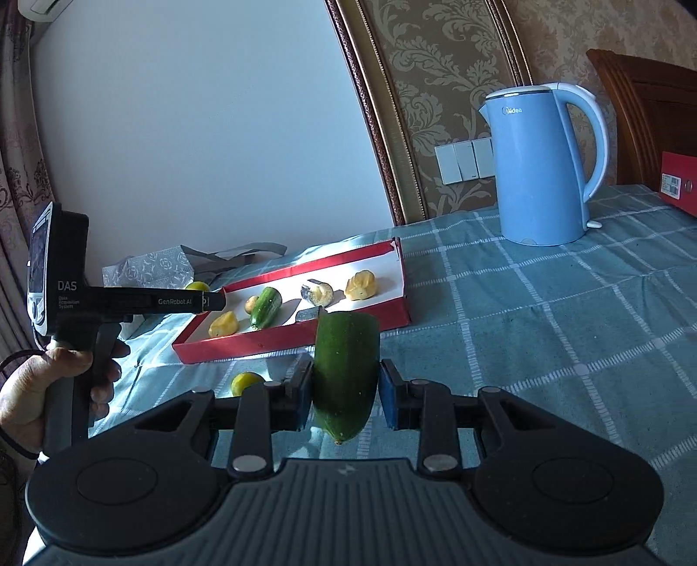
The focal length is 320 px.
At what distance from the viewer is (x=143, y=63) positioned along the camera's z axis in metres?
0.688

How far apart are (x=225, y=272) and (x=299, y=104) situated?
0.460 meters

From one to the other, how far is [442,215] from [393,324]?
1.306ft

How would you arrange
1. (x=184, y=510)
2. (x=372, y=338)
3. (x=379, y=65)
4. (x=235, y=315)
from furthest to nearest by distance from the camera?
1. (x=379, y=65)
2. (x=235, y=315)
3. (x=372, y=338)
4. (x=184, y=510)

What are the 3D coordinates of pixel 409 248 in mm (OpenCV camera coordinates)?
(108, -69, 543)

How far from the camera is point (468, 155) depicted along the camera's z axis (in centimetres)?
64.6

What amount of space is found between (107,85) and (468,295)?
4.085ft

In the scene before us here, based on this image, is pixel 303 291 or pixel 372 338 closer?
pixel 372 338

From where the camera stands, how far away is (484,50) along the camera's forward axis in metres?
0.536

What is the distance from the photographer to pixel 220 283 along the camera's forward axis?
2.233ft

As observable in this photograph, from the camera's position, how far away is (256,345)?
1.213 feet

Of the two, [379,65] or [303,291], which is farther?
[379,65]

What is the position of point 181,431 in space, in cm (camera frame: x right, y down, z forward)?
(-3.8, 3.3, 6.3)

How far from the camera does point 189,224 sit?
2.975 ft

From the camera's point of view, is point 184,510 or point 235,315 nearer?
point 184,510

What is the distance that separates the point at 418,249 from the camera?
0.528 meters

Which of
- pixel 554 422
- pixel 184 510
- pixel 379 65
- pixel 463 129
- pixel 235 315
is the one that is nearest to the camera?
pixel 184 510

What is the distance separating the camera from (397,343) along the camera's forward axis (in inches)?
12.63

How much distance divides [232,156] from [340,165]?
300 millimetres

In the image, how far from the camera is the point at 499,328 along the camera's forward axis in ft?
0.946

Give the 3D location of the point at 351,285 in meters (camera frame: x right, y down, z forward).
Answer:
(0.008, -0.006, 0.424)

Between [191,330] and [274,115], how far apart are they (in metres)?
0.592

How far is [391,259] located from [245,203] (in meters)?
0.542
